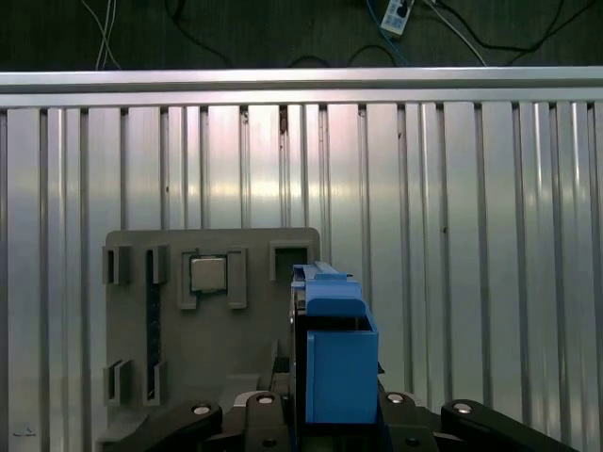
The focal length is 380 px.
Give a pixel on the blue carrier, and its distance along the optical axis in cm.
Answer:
(334, 363), 10.9 cm

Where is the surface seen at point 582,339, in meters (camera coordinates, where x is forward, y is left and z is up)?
(0.378, -0.290, -0.112)

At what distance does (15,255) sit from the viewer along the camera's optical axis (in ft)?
1.20

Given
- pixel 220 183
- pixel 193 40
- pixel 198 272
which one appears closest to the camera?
pixel 198 272

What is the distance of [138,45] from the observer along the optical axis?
1.21 metres

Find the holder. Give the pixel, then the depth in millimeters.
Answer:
(253, 378), 357 millimeters

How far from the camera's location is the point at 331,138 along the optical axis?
0.38m

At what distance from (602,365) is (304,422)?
0.42 metres

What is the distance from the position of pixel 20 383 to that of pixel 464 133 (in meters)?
0.51

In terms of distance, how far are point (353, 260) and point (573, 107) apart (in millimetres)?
280

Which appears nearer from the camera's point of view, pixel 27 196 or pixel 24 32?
pixel 27 196

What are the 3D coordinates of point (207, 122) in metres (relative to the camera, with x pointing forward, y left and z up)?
(0.378, 0.093, 0.109)

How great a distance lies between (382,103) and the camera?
1.252 feet

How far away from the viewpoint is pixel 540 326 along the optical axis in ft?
1.24

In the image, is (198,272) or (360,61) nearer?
(198,272)

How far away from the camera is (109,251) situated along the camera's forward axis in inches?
13.41

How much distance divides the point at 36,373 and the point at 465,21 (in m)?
1.48

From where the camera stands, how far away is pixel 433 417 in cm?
11.3

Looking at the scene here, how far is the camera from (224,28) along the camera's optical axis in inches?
48.02
